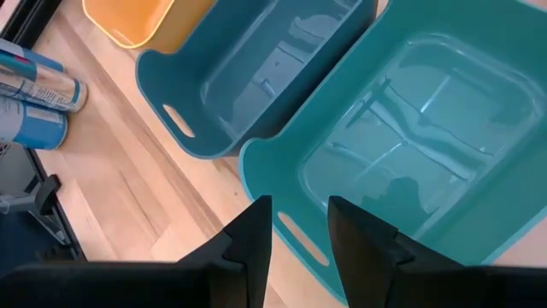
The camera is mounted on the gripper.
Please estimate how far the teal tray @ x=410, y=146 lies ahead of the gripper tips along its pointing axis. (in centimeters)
11.5 centimetres
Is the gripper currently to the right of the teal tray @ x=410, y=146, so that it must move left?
Nope
